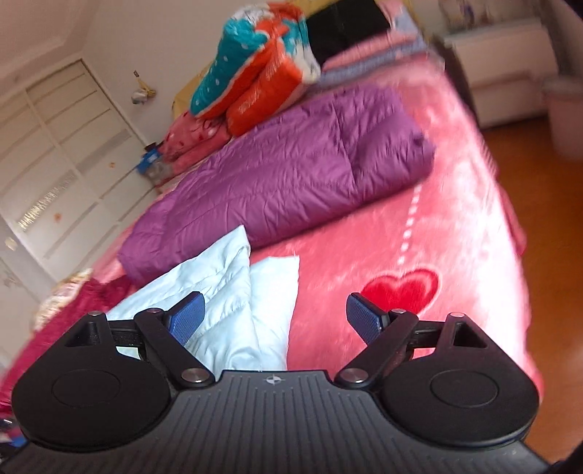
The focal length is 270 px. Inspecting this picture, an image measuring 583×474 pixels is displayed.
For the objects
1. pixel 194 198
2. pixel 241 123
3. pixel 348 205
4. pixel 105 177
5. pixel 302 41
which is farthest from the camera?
pixel 105 177

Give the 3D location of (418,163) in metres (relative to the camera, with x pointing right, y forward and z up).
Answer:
(0.145, 0.248, 0.072)

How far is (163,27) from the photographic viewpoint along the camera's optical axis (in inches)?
61.38

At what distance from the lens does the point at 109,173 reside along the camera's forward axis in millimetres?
2319

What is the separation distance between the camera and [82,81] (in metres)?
2.068

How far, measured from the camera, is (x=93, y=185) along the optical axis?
217.7 cm

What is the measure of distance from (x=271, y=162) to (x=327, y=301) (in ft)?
0.676

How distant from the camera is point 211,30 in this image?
4.894 feet

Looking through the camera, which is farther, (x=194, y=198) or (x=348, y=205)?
(x=194, y=198)

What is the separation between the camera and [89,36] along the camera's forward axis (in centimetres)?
174.5

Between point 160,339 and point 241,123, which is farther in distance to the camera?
point 241,123

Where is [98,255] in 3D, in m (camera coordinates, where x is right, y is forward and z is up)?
(-1.655, 2.146, -0.205)

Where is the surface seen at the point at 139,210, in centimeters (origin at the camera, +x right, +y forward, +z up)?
(-139.2, 251.5, 23.0)

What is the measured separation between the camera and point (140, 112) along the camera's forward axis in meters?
2.328

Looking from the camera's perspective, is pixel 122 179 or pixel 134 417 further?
pixel 122 179

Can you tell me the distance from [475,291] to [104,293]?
544 mm

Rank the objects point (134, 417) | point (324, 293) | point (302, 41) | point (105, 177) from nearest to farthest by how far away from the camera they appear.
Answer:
point (134, 417)
point (324, 293)
point (302, 41)
point (105, 177)

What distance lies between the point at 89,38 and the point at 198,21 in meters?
1.543

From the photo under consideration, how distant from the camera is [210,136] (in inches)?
56.53

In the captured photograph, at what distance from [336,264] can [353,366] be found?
0.188 m

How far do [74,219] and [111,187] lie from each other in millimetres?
506

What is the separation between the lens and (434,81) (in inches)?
21.45

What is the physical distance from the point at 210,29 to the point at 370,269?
6.616ft
